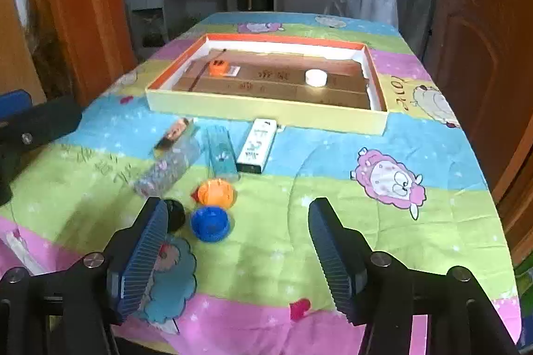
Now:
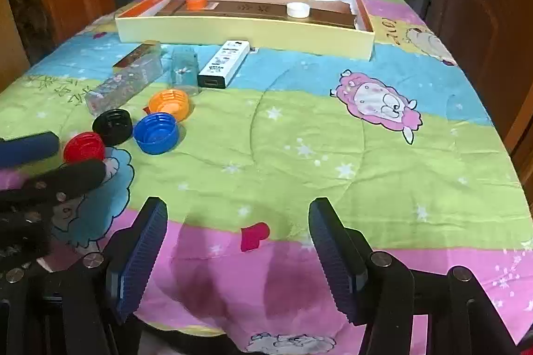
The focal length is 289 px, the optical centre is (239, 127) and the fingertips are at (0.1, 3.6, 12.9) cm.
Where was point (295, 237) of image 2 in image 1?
[328, 307]
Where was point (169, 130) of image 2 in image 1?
[221, 222]
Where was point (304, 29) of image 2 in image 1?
[326, 111]
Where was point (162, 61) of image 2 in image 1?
[198, 138]
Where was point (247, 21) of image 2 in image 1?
[274, 102]
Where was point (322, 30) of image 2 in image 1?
[341, 110]
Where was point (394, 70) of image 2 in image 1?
[404, 142]
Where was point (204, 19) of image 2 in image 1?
[233, 97]
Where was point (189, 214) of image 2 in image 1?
[248, 294]
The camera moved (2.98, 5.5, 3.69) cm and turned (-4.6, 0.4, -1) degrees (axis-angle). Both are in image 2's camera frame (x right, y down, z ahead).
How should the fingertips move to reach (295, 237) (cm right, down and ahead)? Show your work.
In image 1: (328, 307)
Lens distortion: too large to triangulate
Depth by eye ≈ 13.5 cm
Right of the camera ≈ 2.8 cm
Down from the camera ≈ 5.5 cm
Offset = (right, down, depth) − fingertips = (2.8, 5.5, 13.5) − (0.1, 3.6, 12.9) = (2.7, 1.9, 0.6) cm
Between the fingers? no
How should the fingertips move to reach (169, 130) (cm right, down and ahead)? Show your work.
In image 1: (221, 222)
Lens distortion: small
With the camera's turn undone = (221, 222) rotated by (4.6, -0.4, 1) degrees = (218, 197)
Parallax in y = 197 − 130 = 67 px
Pixels from centre = 197 − 127 = 70 px
Depth = (focal length × move down − pixels from centre × move ahead) ÷ parallax = (289 × 5.5 − 70 × 3.69) ÷ 67 = (1589.5 − 258.3) ÷ 67 = 1331.2 ÷ 67 = 19.9 cm
Right of the camera ≈ -5.0 cm
Down from the camera ≈ 0.2 cm
Offset = (right, down, depth) − fingertips = (-5.0, 0.2, 19.9) − (0.1, 3.6, 12.9) = (-5.1, -3.4, 7.0) cm
Between the fingers? no
